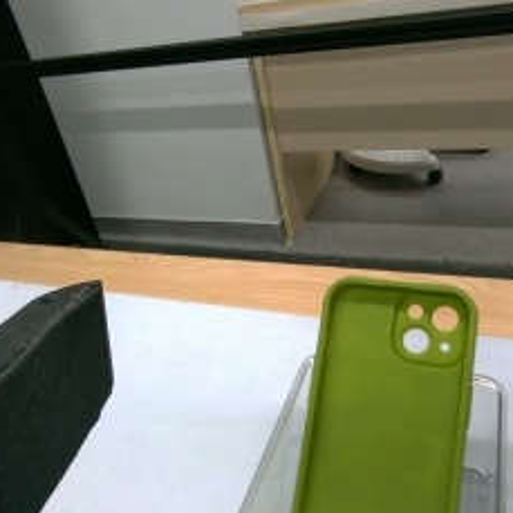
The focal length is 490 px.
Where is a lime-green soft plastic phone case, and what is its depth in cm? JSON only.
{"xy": [390, 390], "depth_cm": 24.2}
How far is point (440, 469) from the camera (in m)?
0.225
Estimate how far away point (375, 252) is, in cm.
157.3
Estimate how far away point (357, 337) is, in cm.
25.4
